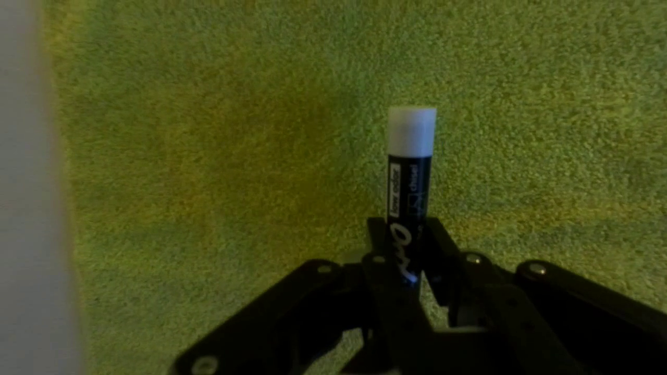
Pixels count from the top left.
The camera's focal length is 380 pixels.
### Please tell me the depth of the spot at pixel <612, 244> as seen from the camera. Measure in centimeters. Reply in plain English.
The distance from the camera to the spot at pixel <612, 244> is 17.6 centimeters.

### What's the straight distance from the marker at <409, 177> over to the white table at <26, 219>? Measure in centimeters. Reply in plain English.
A string stretched from the marker at <409, 177> to the white table at <26, 219> would measure 22.8 centimeters.

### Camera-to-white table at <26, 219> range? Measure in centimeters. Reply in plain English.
The distance from the camera to the white table at <26, 219> is 22.8 centimeters.

